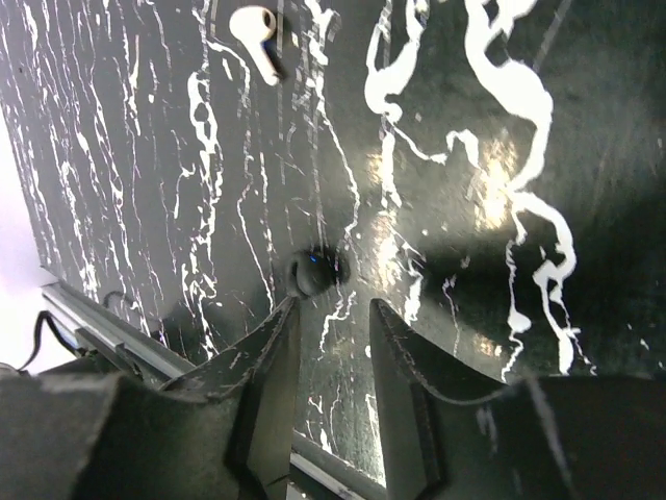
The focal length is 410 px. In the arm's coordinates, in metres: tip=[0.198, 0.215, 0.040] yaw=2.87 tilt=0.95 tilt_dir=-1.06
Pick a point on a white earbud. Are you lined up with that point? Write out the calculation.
White earbud: pixel (253, 23)
Where the gripper would land if lowered vertically: (379, 289)
Gap right in the image ≈ -0.057 m
Gap up in the image ≈ 0.108 m
Image right, in the arm's axes = (cos(yaw), sin(yaw)) = (cos(2.87), sin(2.87)) = (-0.963, 0.268)
Image up, in the arm's axes = (-sin(yaw), cos(yaw)) = (-0.268, -0.963)
Move = gap right × image right + gap up × image up = -0.057 × (-0.963, 0.268) + 0.108 × (-0.268, -0.963) = (0.026, -0.119) m
New position = tip + move = (0.198, 0.215) + (0.026, -0.119) = (0.224, 0.096) m
Distance to move = √(0.026² + (-0.119)²) = 0.122 m
Lined up (within 0.02 m)? 0.122 ≥ 0.02, so no
